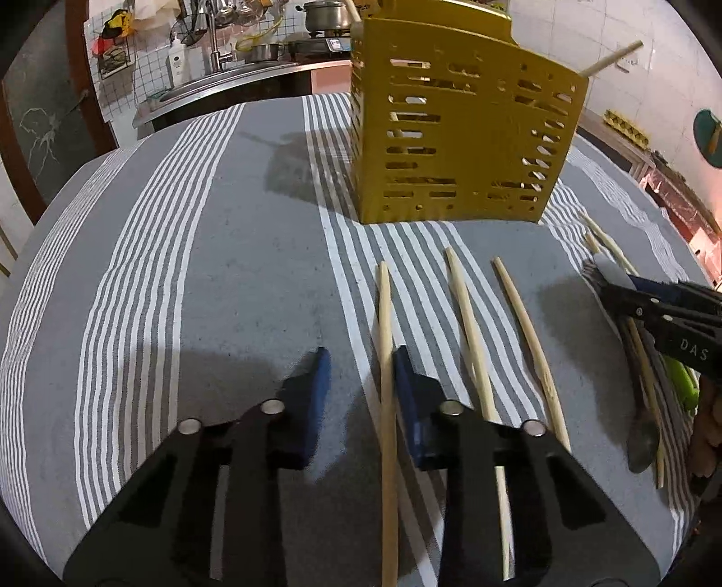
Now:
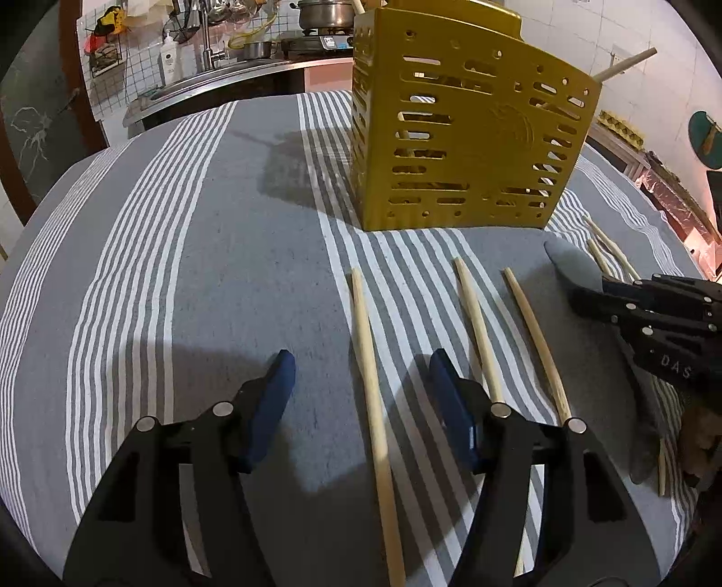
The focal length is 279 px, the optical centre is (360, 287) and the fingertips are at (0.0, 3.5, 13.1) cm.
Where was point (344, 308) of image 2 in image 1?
[341, 294]
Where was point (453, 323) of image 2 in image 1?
[444, 309]
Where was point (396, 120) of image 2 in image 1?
[389, 120]
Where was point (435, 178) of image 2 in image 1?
[427, 173]
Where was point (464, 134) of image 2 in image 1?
[454, 132]
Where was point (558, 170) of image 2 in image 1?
[549, 165]
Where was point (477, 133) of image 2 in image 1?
[465, 130]
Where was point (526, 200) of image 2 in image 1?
[518, 193]
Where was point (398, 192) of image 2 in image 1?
[392, 186]
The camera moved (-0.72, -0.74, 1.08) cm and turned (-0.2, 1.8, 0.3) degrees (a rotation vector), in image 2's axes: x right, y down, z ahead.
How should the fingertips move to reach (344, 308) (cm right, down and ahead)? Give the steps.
In image 1: (341, 294)
Lens distortion: small
Without the rotation = (341, 294) rotated by (0.2, -1.8, -0.3) degrees = (332, 293)
Shift in y = 293 − 308 = -15 px
Pixels from centre = 293 − 287 = 6 px
Depth = (focal length × move down − pixels from centre × move ahead) ÷ shift = (279 × (-0.74) − 6 × 1.08) ÷ (-15) = (-206.46 − 6.48) ÷ (-15) = -212.94 ÷ (-15) = 14.2 cm
Right of the camera = (x − centre x) × depth ÷ focal length = (344 − 360) × 14.2 ÷ 279 = -0.8 cm
Down from the camera = (y − centre y) × depth ÷ focal length = (308 − 287) × 14.2 ÷ 279 = 1.1 cm
From the fingertips = (right, down, depth) − fingertips = (-0.8, 1.1, 14.2) − (0.0, 3.5, 13.1) = (-0.8, -2.4, 1.1) cm
Between the fingers? no
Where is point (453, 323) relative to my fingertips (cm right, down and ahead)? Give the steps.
In image 1: (444, 309)
Lens distortion: too large to triangulate
Depth by eye ≈ 13.0 cm
Right of the camera ≈ 4.5 cm
Down from the camera ≈ 1.7 cm
From the fingertips = (right, down, depth) − fingertips = (4.5, 1.7, 13.0) − (0.0, 3.5, 13.1) = (4.5, -1.8, -0.1) cm
Between the fingers? maybe
